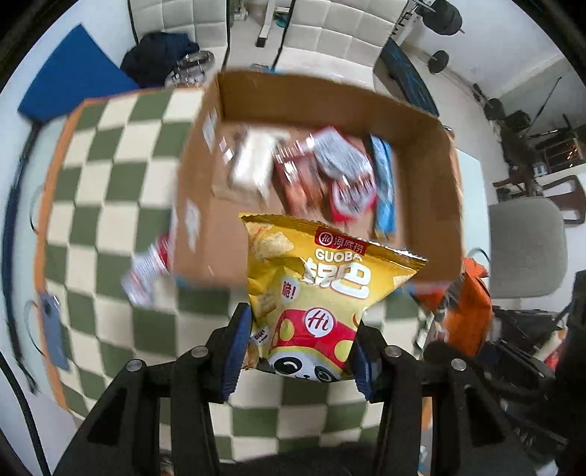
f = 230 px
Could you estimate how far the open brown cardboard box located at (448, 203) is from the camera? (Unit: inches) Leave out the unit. 10.5
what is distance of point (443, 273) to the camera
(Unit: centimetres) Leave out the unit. 26.5
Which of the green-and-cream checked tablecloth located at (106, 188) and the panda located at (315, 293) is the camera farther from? green-and-cream checked tablecloth
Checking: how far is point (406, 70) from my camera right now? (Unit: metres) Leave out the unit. 1.123
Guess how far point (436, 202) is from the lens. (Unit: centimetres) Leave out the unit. 29.0
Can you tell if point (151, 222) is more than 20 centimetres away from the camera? Yep.
